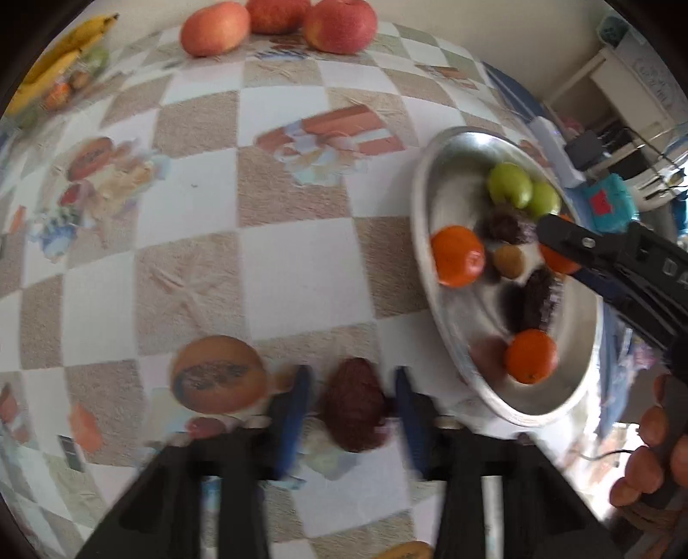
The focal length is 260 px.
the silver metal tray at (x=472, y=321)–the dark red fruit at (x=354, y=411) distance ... 10.0 cm
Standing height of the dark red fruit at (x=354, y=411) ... 2.5 cm
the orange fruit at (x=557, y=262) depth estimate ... 11.4 cm
